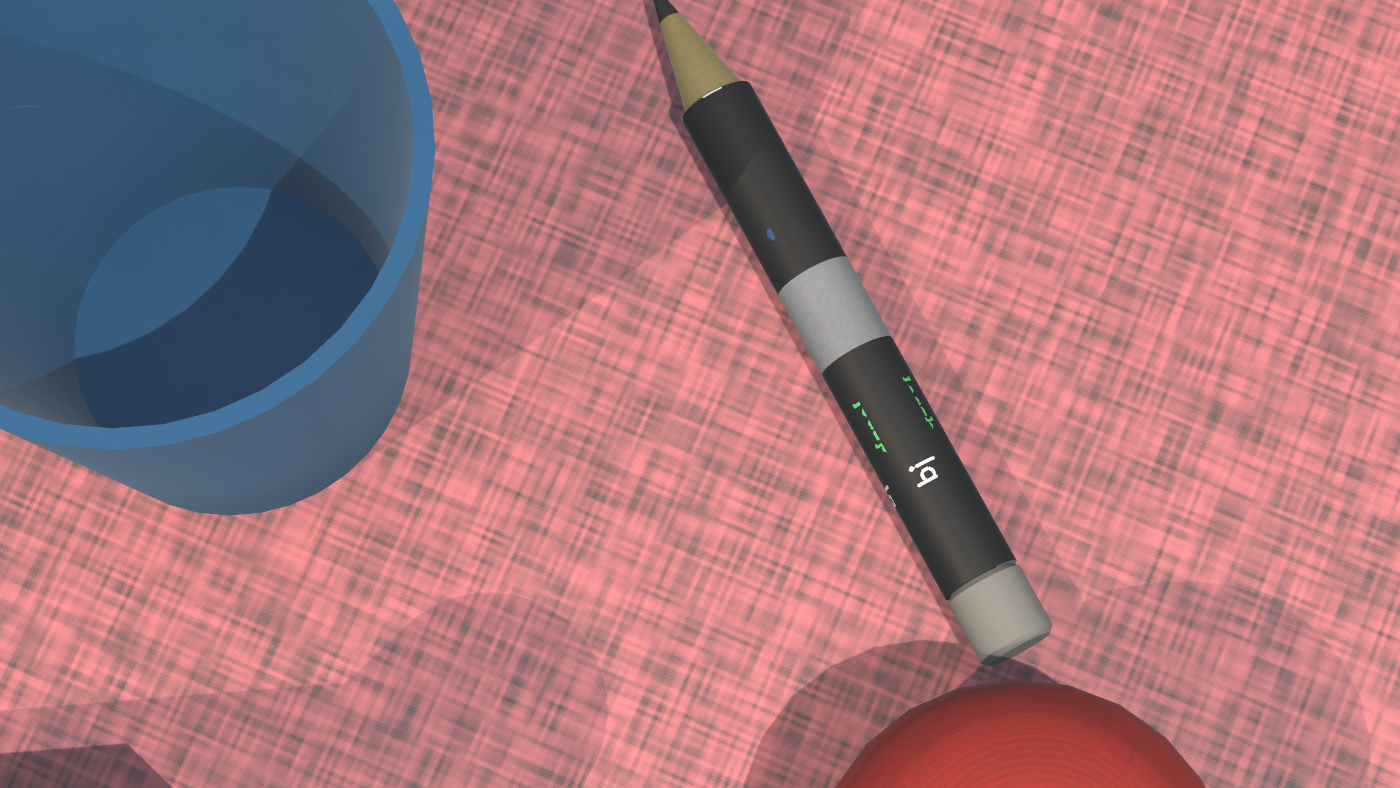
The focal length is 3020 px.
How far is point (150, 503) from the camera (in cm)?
50.9
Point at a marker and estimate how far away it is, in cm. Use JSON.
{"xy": [854, 351], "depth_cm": 50.1}
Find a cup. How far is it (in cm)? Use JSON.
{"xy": [210, 239], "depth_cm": 51.6}
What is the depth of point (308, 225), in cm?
51.7
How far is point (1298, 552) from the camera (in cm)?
50.5
